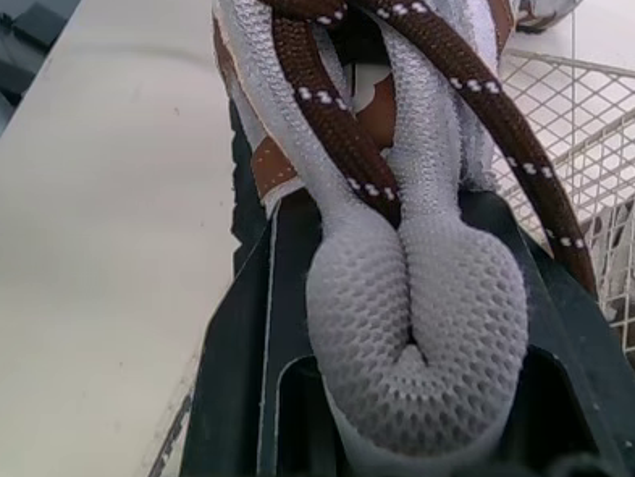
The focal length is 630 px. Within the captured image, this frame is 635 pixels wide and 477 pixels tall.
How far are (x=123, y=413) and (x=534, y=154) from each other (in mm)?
294

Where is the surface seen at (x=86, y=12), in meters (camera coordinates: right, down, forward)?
(-0.145, -0.141, 0.386)

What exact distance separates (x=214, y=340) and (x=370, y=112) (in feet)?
0.111

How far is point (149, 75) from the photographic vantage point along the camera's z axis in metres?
0.390

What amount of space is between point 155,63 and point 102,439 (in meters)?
0.221

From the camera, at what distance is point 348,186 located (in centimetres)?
6.9

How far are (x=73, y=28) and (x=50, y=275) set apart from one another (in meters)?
0.156

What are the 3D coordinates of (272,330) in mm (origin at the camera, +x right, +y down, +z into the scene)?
(-4, 9, 63)

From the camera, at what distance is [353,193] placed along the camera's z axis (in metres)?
0.069

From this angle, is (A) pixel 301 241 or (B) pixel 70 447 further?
(B) pixel 70 447

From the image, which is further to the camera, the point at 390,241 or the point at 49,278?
the point at 49,278

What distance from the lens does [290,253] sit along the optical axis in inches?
2.72

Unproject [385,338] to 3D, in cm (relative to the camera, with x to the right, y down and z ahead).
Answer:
(0.6, 0.9, 6.0)

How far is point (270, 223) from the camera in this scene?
76 millimetres

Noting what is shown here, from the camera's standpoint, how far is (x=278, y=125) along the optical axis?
0.245 feet

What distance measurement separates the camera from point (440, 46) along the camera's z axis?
0.072 metres

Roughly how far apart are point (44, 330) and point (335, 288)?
297 mm

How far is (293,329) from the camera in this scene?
0.207 ft

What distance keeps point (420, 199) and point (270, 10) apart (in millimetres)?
30

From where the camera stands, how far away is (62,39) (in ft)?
1.231
